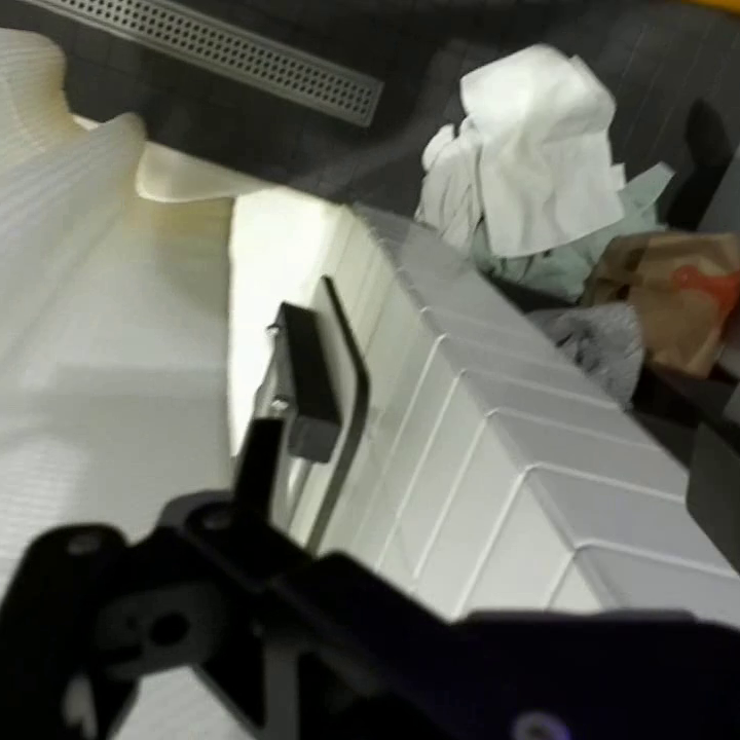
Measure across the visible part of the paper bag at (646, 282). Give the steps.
Real span: about 22.2 cm
Opposite edges: (596, 266), (731, 311)
Span in the image = sqrt((731 - 596)^2 + (311 - 266)^2) = 142 px
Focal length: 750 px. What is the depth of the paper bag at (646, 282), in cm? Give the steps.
Depth = focal length * real span / span in the image = 750 * 22.2 / 142 = 117.3 cm
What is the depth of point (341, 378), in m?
0.63
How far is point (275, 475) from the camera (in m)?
0.13
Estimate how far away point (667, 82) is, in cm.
126.1
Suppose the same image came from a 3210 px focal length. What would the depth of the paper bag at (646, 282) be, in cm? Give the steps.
Depth = focal length * real span / span in the image = 3210 * 22.2 / 142 = 501.8 cm
